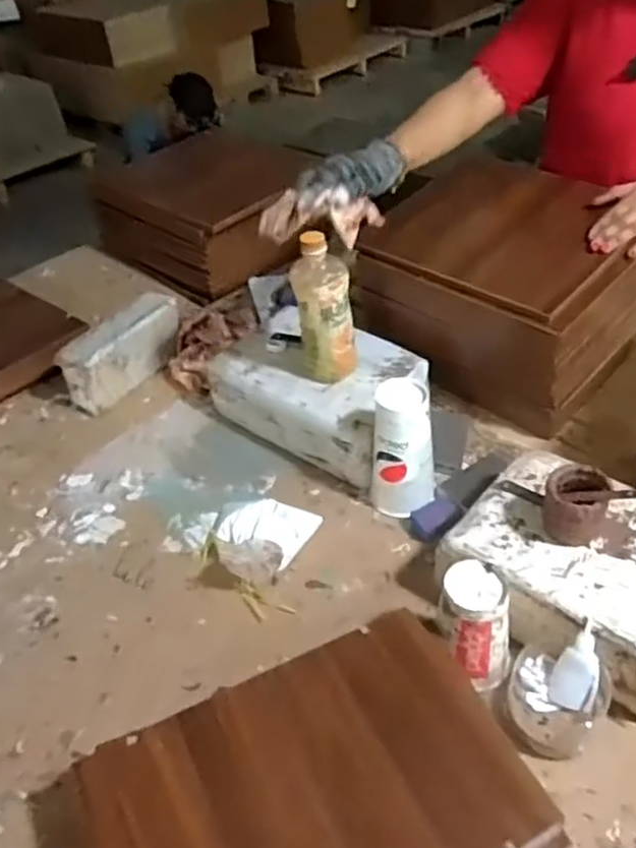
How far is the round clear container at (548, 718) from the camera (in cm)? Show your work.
Endpoints: (506, 687), (606, 713)
Actual span ≈ 10.0 cm
Span in pixels = √((606 − 506)² + (713 − 687)²) = 103 px
Focal length ≈ 720 px
Depth = focal length × actual span ÷ span in pixels = 720 × 10.0 ÷ 103 = 69.9 cm
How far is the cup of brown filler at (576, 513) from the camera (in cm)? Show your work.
Endpoints: (575, 463), (575, 546)
Actual span ≈ 8.6 cm
Span in pixels = 546 − 463 = 83 px
Depth = focal length × actual span ÷ span in pixels = 720 × 8.6 ÷ 83 = 74.6 cm
